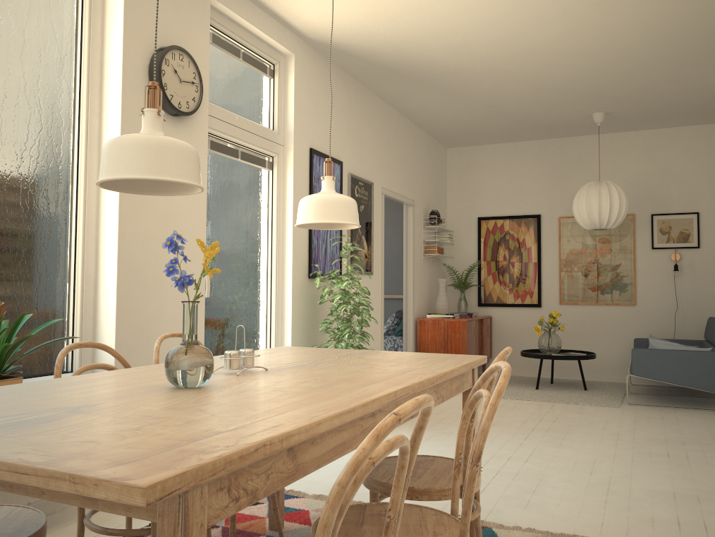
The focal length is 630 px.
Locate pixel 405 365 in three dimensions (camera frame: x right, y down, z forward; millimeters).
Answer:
(156, 315, 2027)

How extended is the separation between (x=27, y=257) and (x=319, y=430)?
2.18 meters

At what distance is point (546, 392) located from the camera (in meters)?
6.22

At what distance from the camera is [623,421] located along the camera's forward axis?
4927 millimetres

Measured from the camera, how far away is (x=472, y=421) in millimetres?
1819

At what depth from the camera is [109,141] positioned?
52.3 inches

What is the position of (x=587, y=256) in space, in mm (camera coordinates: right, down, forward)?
(2724, -142, 7392)

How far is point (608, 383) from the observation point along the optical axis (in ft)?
22.7

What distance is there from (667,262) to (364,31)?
4571mm

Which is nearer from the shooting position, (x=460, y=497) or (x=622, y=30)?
(x=460, y=497)

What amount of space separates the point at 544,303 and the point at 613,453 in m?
3.79

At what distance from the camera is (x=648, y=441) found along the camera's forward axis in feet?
14.0

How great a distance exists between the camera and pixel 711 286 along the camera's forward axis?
6861 mm

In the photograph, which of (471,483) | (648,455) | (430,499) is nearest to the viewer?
(471,483)

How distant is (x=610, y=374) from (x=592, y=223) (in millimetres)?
1978

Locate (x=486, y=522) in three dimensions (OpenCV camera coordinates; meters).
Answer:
(0.56, 1.10, 2.71)

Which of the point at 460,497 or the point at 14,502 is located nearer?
the point at 460,497

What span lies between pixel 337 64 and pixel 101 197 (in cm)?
274

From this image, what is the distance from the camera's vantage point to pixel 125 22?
3089 millimetres

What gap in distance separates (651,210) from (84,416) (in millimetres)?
7175

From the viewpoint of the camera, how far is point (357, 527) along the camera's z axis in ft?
5.05

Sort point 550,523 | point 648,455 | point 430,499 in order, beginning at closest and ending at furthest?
point 430,499 < point 550,523 < point 648,455

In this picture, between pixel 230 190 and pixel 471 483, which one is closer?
pixel 471 483
